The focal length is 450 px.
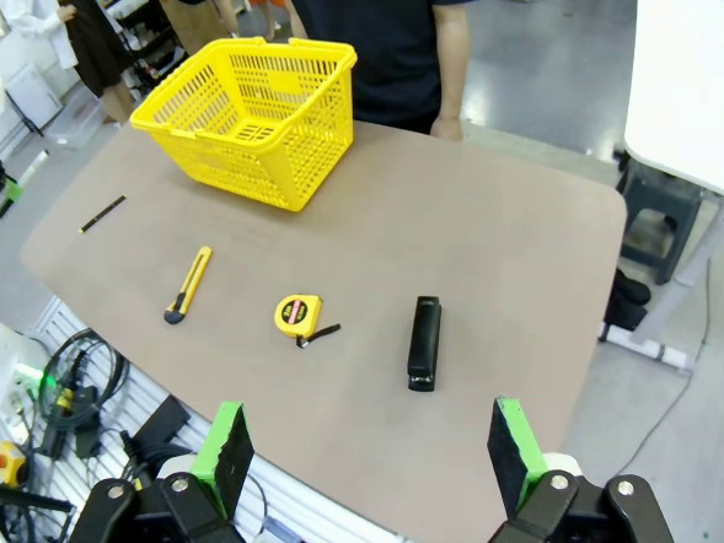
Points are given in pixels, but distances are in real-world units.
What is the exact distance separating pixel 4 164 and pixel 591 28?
4.929 metres

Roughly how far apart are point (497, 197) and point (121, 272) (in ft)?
2.229

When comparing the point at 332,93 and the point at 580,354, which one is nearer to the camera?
the point at 580,354

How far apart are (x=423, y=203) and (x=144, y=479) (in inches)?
25.51

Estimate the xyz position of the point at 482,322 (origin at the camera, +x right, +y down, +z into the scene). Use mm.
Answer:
(158, 67, 572)

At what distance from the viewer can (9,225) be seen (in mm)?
2491

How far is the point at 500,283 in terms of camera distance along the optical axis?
0.596 m

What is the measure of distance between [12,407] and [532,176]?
3.755ft

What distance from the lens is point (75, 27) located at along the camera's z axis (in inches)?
64.43

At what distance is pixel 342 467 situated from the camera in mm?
507

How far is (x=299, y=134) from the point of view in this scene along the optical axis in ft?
2.040

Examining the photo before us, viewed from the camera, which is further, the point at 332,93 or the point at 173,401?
the point at 173,401

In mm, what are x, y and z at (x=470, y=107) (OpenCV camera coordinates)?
(563, -858, 2187)

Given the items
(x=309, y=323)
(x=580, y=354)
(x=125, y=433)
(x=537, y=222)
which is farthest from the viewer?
(x=125, y=433)

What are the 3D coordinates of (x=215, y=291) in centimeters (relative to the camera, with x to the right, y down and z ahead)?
(-23.2, 3.2, 68.6)

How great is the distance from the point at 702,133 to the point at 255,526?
3.658 ft

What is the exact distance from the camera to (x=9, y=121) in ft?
9.829

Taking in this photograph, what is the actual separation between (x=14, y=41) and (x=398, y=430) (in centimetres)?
434.8

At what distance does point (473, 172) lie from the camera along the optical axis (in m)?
0.712

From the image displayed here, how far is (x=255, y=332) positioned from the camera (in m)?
0.632

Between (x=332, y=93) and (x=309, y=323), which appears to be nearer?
(x=309, y=323)

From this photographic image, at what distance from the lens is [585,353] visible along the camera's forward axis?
0.520 m

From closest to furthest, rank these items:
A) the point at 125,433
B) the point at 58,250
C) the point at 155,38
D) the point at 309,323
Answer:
the point at 309,323 → the point at 125,433 → the point at 58,250 → the point at 155,38
